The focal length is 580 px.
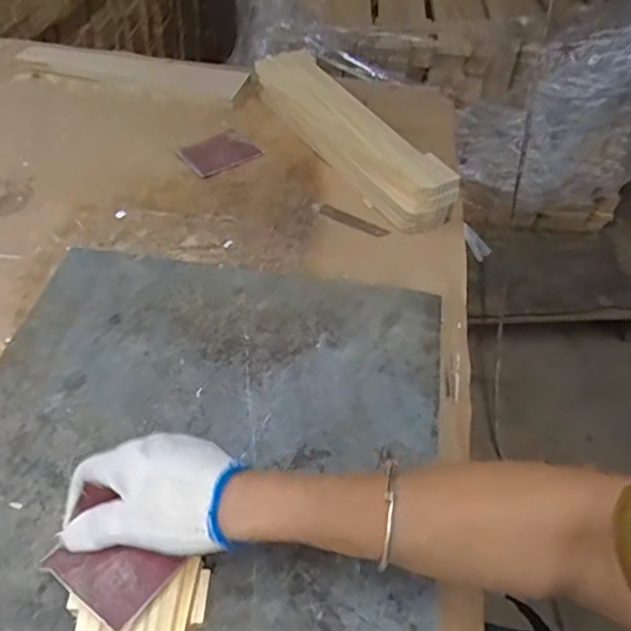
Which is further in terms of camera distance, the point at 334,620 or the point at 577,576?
the point at 334,620

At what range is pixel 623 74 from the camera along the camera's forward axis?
105.5cm

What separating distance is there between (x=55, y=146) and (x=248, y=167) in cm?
24.8

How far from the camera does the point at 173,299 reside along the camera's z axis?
0.572 m

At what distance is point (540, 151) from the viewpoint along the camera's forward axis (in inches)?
52.91

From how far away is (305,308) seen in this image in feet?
1.869

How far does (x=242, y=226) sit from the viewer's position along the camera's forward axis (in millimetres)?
654

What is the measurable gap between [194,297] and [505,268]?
1030 mm

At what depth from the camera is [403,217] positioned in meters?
0.645

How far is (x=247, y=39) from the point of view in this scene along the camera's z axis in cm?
135.4

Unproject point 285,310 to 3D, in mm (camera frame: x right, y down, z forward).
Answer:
(-30, -5, 567)

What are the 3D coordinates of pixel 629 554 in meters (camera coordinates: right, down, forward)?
(0.152, 0.116, 0.279)

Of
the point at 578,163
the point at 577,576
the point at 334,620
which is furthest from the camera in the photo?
the point at 578,163

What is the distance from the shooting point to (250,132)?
762mm

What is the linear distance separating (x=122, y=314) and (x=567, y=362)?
3.632ft

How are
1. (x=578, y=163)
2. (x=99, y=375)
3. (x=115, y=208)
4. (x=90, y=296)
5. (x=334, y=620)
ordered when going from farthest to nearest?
(x=578, y=163) > (x=115, y=208) > (x=90, y=296) > (x=99, y=375) > (x=334, y=620)

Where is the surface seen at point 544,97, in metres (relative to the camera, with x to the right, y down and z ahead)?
(0.456, -0.434, 1.144)

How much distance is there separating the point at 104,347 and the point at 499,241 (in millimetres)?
1148

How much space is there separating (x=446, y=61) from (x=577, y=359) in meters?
0.725

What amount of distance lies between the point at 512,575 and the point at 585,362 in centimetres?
112.3

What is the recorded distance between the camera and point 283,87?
29.29 inches

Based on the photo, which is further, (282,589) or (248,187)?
(248,187)

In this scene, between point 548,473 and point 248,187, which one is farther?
point 248,187
